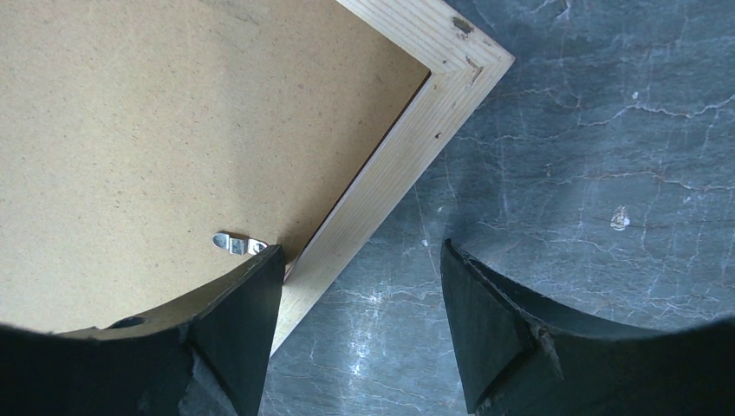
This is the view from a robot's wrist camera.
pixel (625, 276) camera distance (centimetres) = 14.7
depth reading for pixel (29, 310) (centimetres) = 19.7
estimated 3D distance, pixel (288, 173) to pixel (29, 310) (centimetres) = 17.7
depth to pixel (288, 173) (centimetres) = 13.4
